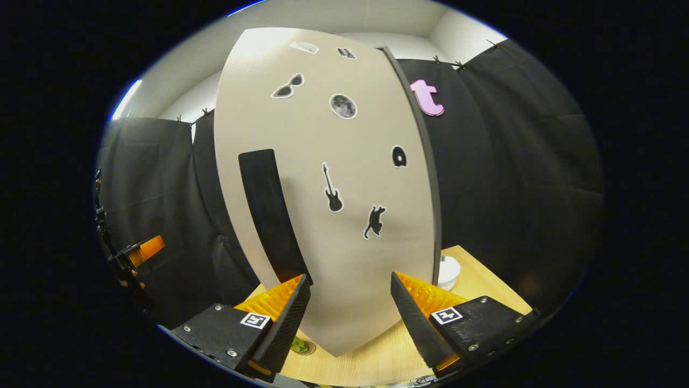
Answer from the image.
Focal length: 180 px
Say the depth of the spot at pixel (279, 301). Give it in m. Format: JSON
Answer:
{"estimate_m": 0.092}
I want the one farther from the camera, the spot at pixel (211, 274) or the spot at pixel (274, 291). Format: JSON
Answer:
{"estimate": "spot at pixel (211, 274)"}
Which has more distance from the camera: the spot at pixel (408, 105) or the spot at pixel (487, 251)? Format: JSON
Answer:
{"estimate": "spot at pixel (487, 251)"}
